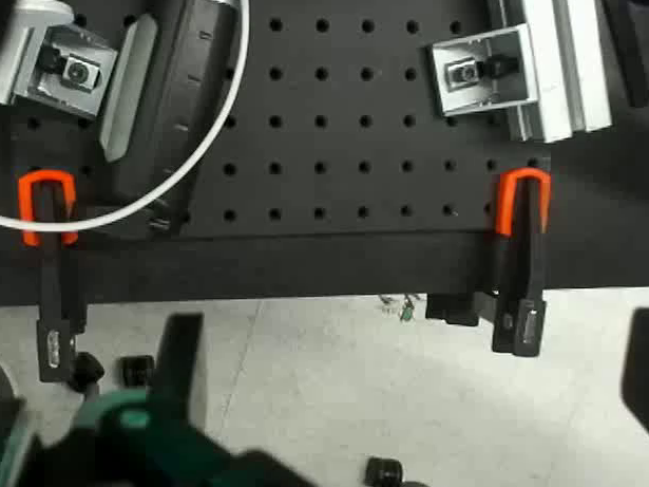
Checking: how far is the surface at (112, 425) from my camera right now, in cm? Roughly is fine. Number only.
11
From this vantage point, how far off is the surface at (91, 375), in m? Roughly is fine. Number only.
1.16
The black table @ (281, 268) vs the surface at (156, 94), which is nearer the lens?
surface at (156, 94)
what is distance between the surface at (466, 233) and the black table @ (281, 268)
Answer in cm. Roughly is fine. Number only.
11
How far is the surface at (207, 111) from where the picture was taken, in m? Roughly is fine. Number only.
0.38
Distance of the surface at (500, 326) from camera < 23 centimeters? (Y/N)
N
